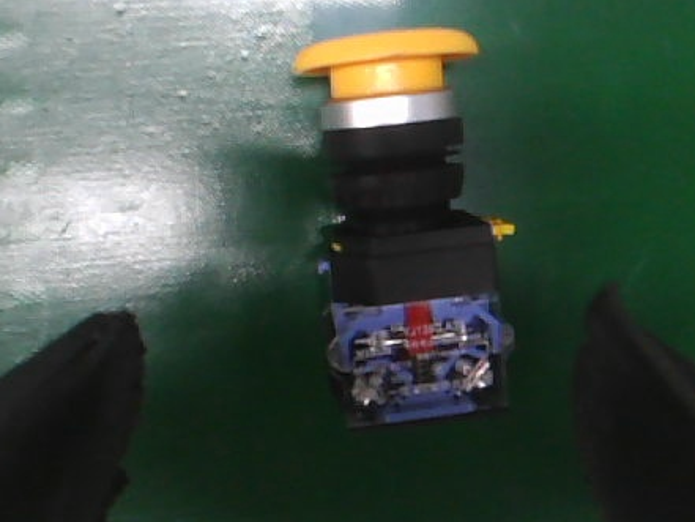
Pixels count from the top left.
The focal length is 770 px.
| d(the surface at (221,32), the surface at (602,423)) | 5 in |
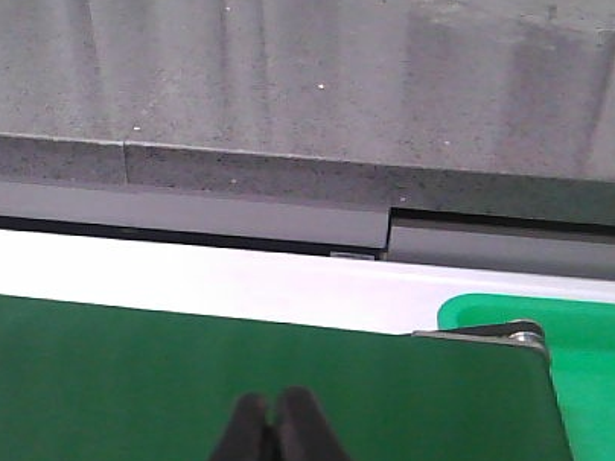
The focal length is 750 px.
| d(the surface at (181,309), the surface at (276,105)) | 9 in |
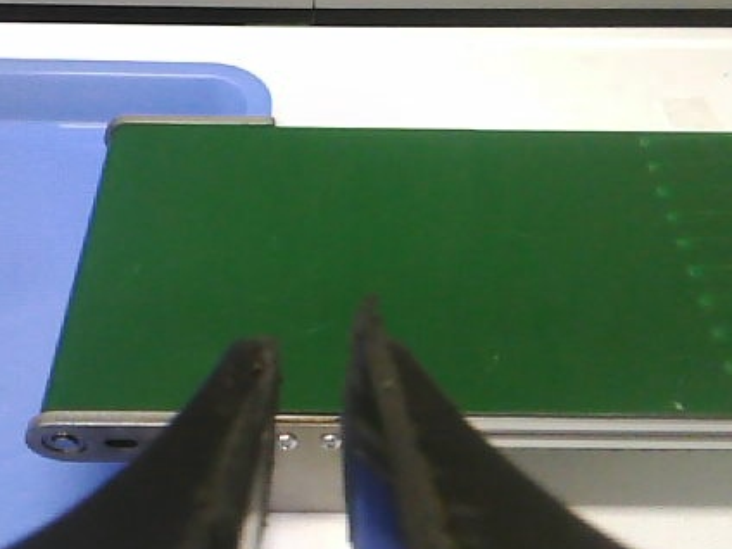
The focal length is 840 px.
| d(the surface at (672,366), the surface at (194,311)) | 7 in |
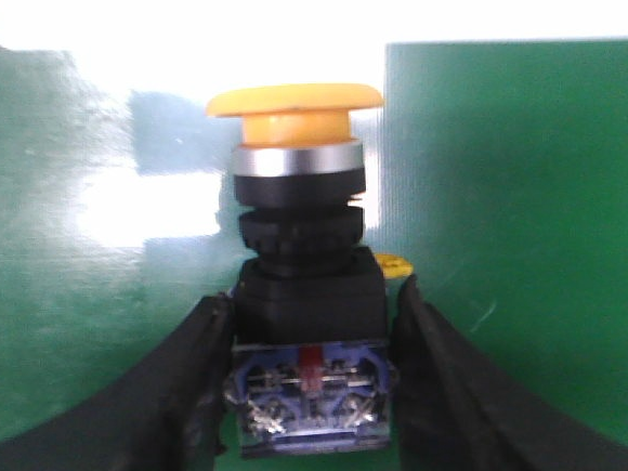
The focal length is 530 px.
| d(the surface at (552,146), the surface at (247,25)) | 4 in |
